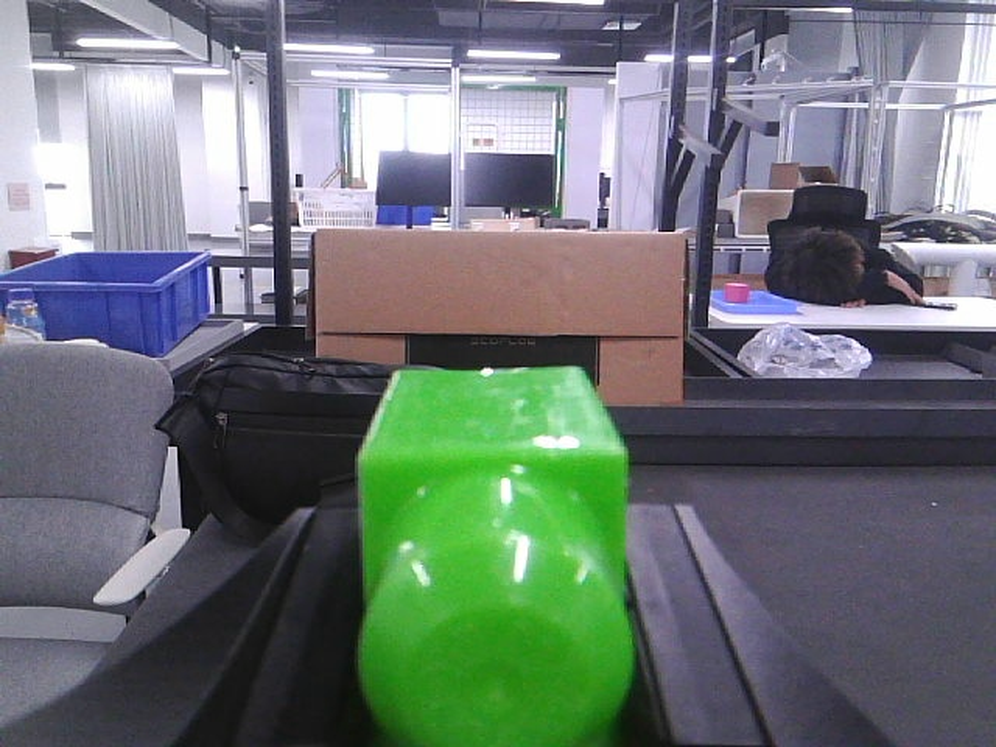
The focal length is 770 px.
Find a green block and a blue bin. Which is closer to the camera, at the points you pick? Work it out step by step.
Green block: at (494, 452), depth ≈ 8.8 cm
Blue bin: at (103, 298), depth ≈ 142.0 cm
Compare the depths: 8.8 < 142.0
Closer: green block
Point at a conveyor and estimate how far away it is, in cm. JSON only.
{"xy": [841, 578], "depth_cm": 69.0}
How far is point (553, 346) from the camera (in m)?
0.933
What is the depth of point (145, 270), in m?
1.753
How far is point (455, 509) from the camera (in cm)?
8.3
